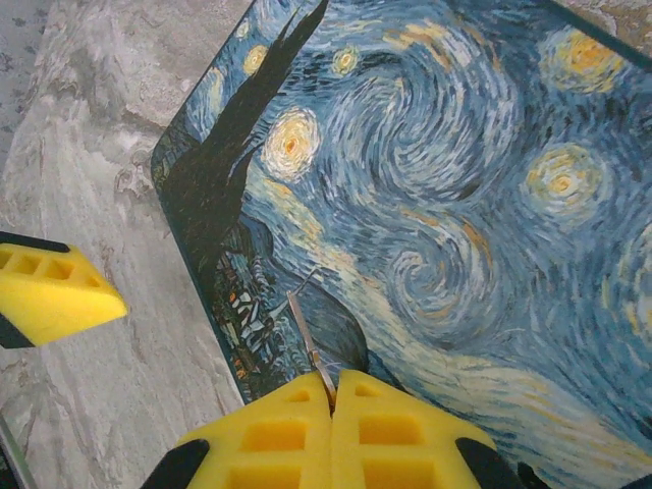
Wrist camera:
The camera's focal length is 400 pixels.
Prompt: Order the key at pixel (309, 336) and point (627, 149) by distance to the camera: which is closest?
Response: point (627, 149)

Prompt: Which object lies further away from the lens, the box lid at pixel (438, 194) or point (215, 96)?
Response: point (215, 96)

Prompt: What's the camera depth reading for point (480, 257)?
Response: around 3.4 inches

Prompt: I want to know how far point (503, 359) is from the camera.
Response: around 3.2 inches

